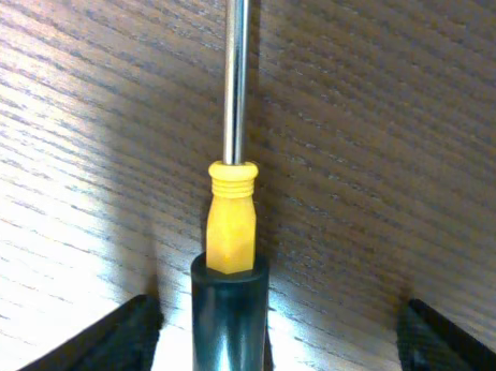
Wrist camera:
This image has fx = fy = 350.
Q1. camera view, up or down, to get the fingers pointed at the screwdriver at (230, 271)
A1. up

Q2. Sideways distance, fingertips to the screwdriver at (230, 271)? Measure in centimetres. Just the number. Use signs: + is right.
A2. -1.0

